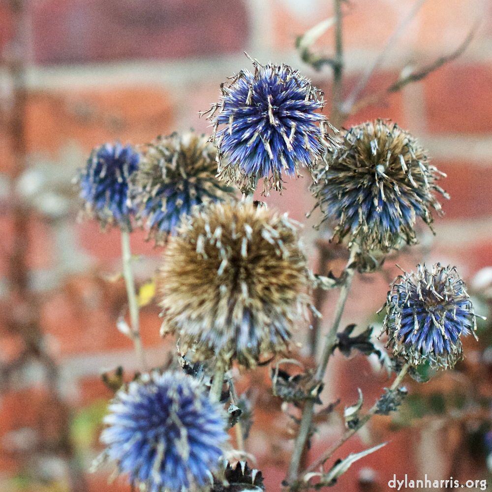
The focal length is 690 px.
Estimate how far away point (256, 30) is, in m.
0.577
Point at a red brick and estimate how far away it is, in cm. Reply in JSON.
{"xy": [96, 118], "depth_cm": 58.6}
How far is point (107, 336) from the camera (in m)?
0.612
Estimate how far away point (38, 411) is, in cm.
60.9
